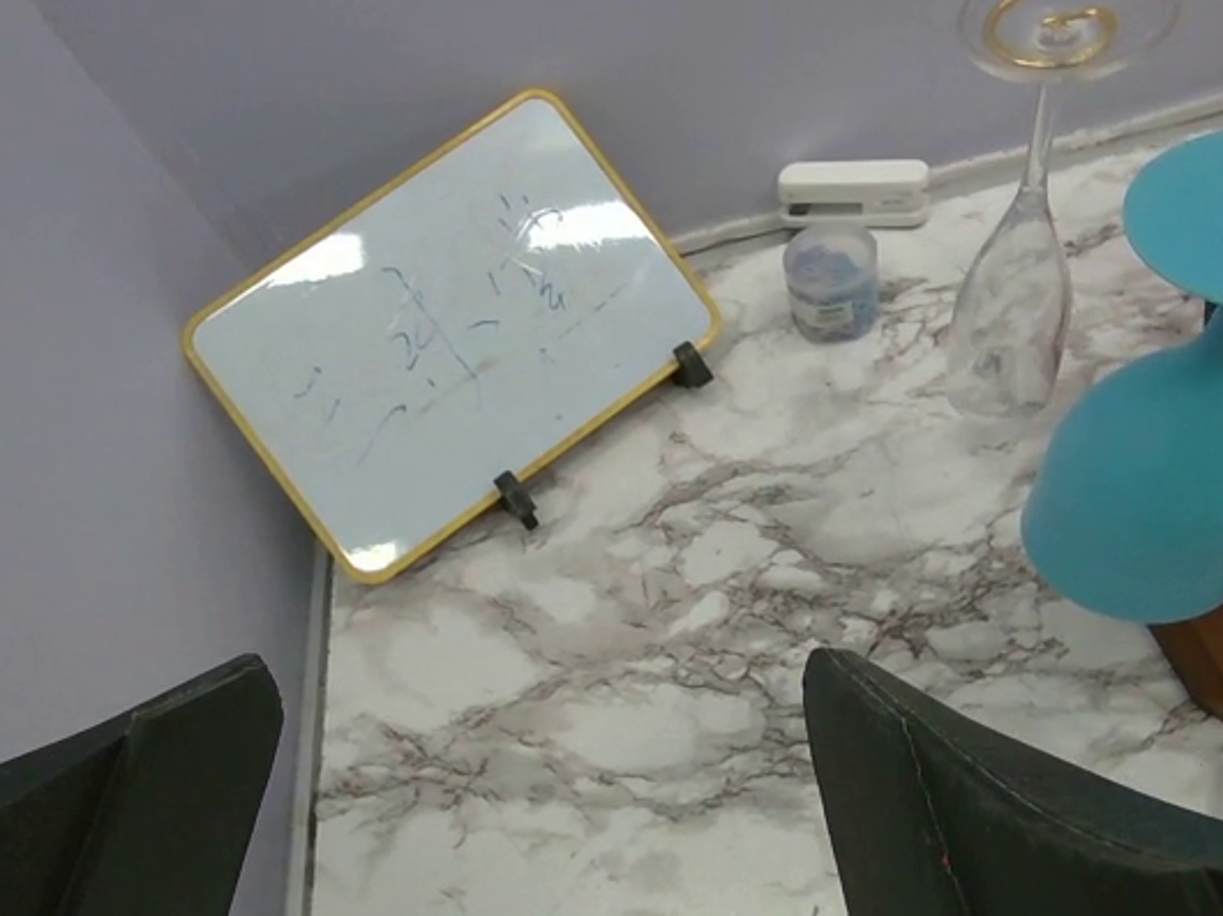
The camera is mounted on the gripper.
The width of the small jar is 5.7 cm.
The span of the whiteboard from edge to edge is 20.8 cm.
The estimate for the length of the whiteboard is 29.5 cm.
